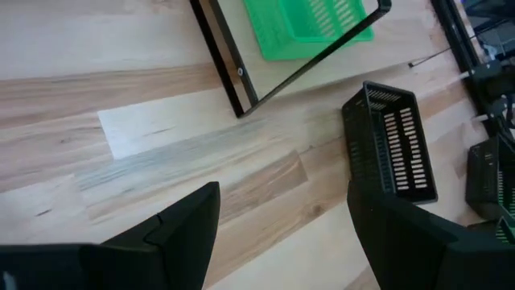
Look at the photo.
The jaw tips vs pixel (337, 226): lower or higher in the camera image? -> Higher
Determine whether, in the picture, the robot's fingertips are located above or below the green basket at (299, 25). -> Below
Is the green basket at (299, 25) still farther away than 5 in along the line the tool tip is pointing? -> Yep
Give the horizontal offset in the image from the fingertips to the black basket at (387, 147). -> Right by 7.3 in
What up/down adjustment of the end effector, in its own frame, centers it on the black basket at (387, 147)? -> Down by 3.2 in
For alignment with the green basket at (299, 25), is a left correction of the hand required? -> Nope
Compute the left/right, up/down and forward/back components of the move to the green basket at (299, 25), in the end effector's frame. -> Right by 1.3 in, up by 3.3 in, forward by 8.8 in
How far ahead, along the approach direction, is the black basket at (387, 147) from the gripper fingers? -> 11.2 in
